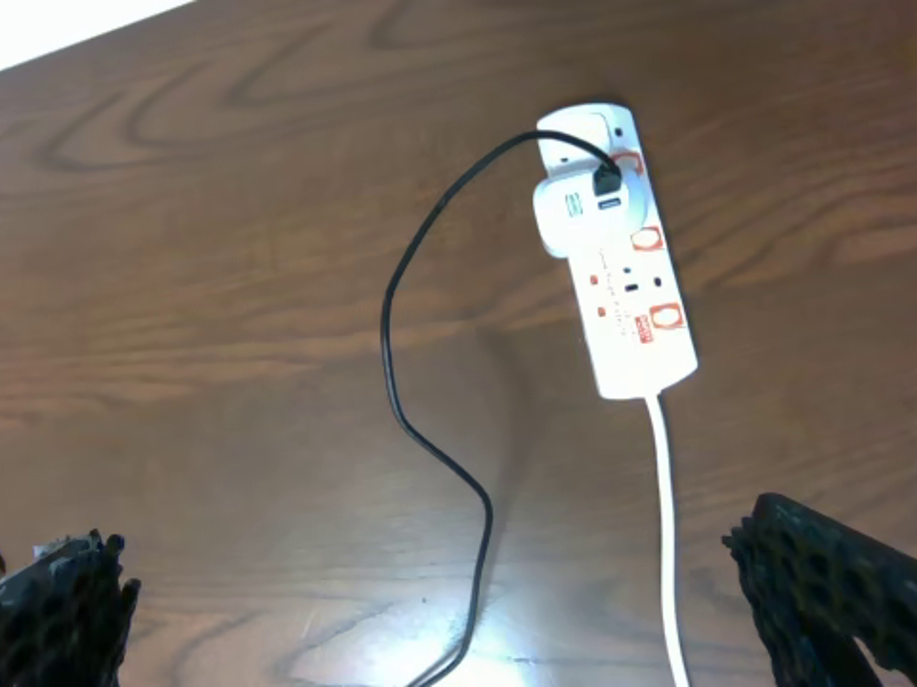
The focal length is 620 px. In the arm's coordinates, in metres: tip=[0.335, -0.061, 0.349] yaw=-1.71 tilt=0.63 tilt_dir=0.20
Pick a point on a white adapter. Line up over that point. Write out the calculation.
White adapter: at (598, 218)
Where the gripper would land: (528, 469)
Gap right in the image ≈ 0.050 m
Gap up in the image ≈ 0.159 m
Image right, in the arm's axes = (cos(yaw), sin(yaw)) = (cos(-1.71), sin(-1.71)) = (-0.139, -0.990)
Image up, in the arm's axes = (-sin(yaw), cos(yaw)) = (0.990, -0.139)
Move = gap right × image right + gap up × image up = 0.050 × (-0.139, -0.990) + 0.159 × (0.990, -0.139) = (0.150, -0.072) m
Target = tip + move = (0.335, -0.061) + (0.150, -0.072) = (0.485, -0.133) m
Distance to move = √(0.150² + (-0.072)²) = 0.166 m
Lined up already (within 0.02 m)? 0.166 ≥ 0.02, so no
